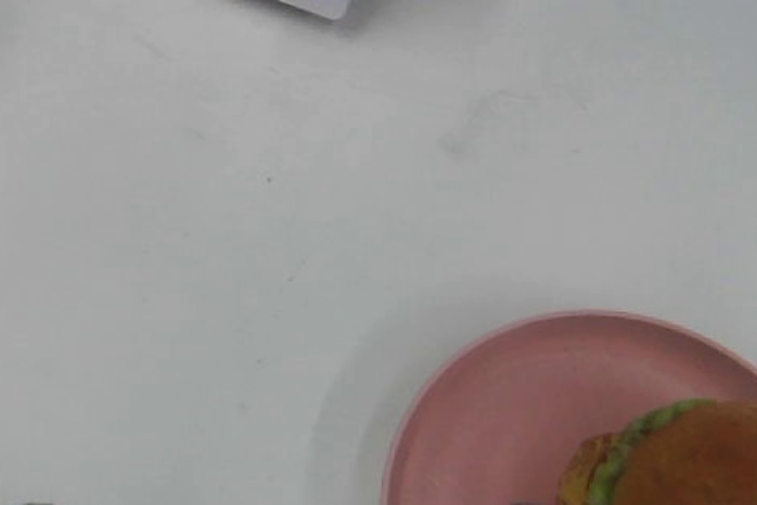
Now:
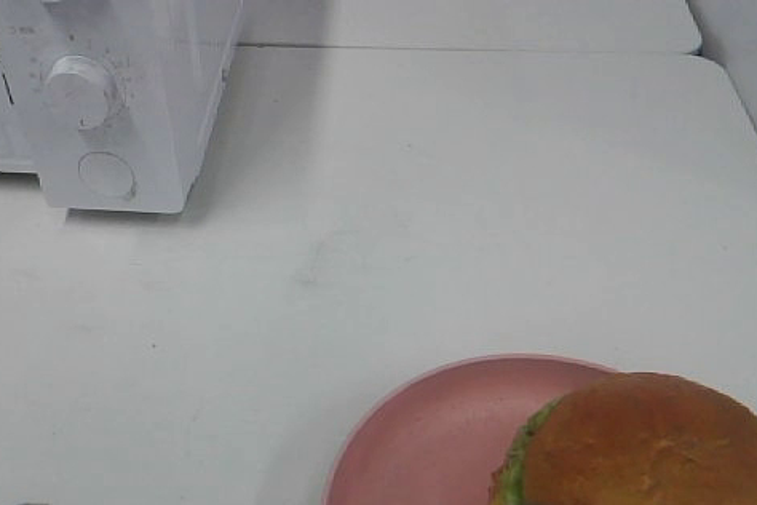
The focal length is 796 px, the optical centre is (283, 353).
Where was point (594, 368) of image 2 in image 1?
[733, 358]
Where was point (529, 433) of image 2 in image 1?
[643, 431]
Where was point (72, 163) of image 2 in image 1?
out of view
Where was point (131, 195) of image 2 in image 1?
out of view
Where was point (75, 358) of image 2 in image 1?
[186, 169]
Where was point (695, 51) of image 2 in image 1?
out of view
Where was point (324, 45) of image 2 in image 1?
out of view
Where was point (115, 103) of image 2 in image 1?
out of view
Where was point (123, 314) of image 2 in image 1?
[246, 129]
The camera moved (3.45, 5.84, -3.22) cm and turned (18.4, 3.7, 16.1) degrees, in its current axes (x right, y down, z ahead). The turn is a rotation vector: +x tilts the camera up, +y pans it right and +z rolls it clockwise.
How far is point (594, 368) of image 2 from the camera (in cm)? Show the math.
Same point in image 1: (733, 358)
Lens distortion: small
Without the rotation = (733, 358) rotated by (-18.4, -3.7, -16.1) degrees = (699, 494)
Disparity in y = 494 - 368 = 126 px
Pixels from centre = 494 - 353 = 141 px
Depth = (focal length * move down - pixels from centre * move ahead) / disparity = (796 * 5.84 - 141 * (-3.22)) / 126 = (4648.64 - (-454.02)) / 126 = 5102.66 / 126 = 40.5 cm
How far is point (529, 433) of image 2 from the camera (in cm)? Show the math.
Same point in image 1: (643, 431)
Lens distortion: small
Without the rotation = (643, 431) rotated by (-18.4, -3.7, -16.1) degrees = (648, 593)
Disparity in y = 593 - 433 = 160 px
Pixels from centre = 593 - 353 = 240 px
Depth = (focal length * move down - pixels from centre * move ahead) / disparity = (796 * 5.84 - 240 * (-3.22)) / 160 = (4648.64 - (-772.8)) / 160 = 5421.44 / 160 = 33.9 cm
